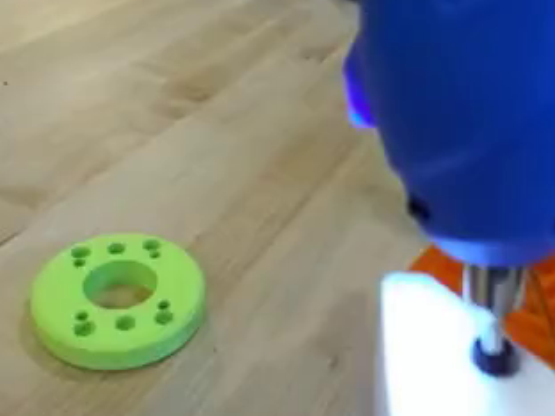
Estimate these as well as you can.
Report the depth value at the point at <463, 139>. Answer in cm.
9.2 centimeters or so.
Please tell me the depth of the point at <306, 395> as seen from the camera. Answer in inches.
Estimated at 13.3 inches.
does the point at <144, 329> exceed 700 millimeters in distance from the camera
no
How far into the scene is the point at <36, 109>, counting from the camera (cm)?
Somewhere near 53.6 centimeters.
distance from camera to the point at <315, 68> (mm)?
The camera is 649 millimeters from the point at <315, 68>.
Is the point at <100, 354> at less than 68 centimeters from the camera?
yes
